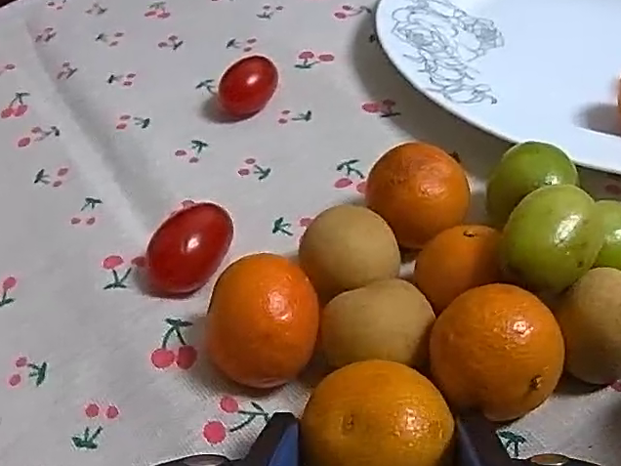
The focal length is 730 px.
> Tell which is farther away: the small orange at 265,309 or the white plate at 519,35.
the white plate
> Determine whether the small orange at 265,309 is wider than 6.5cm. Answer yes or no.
no
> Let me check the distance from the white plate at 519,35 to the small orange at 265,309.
approx. 0.196m
